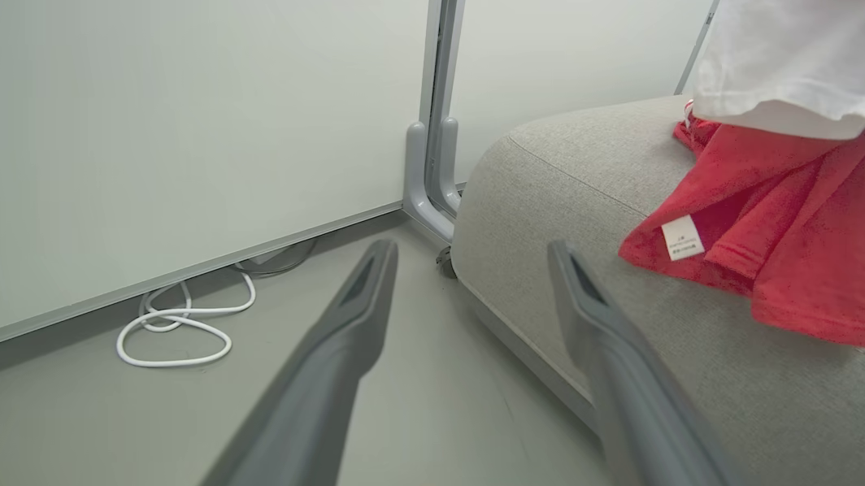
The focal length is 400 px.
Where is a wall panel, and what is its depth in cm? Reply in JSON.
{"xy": [171, 105], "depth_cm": 45.4}
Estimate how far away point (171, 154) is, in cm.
47.8
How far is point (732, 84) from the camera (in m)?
0.272
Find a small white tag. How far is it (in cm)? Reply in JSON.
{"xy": [683, 237], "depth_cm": 32.4}
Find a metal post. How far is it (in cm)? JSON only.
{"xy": [438, 145], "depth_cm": 78.6}
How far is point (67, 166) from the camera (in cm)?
41.1
